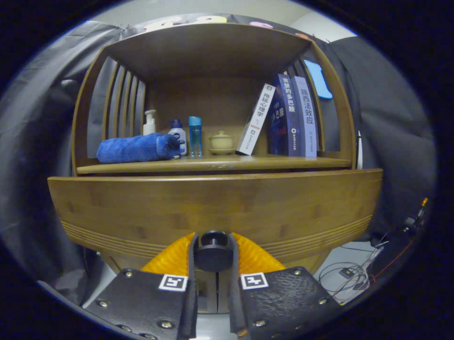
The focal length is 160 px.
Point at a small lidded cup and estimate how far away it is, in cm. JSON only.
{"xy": [221, 141], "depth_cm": 45.0}
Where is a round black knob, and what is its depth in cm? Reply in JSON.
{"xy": [213, 257], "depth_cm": 11.5}
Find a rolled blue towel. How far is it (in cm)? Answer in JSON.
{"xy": [136, 148], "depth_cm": 26.9}
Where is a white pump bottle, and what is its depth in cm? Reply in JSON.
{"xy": [150, 122], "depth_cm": 46.7}
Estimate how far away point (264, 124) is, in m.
0.520
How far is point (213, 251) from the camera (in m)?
0.116
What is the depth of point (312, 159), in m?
0.241
